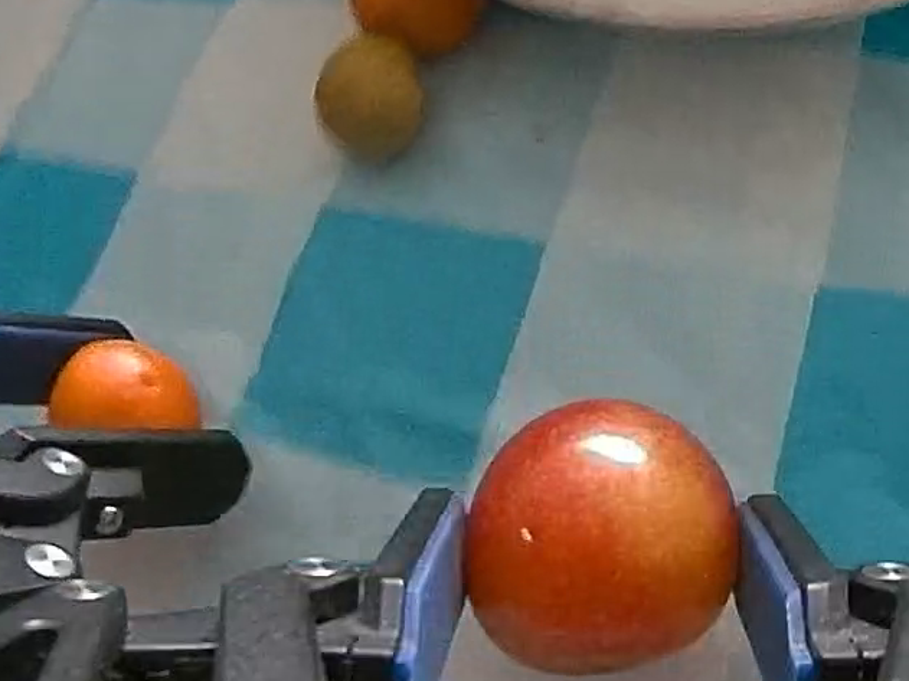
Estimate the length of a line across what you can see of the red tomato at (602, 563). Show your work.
True size ≈ 3.5 cm
Endpoints: (602, 399), (602, 674)
Size in pixels = 674 - 399 = 275 px
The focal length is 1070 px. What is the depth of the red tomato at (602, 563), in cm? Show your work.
Distance from the camera = focal length · true size / size in pixels = 1070 · 3.5 / 275 = 13.6 cm
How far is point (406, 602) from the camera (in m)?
0.103
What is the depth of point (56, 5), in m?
0.293
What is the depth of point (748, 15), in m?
0.198
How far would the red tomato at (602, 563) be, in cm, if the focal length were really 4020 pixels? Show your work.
Distance from the camera = focal length · true size / size in pixels = 4020 · 3.5 / 275 = 51.2 cm
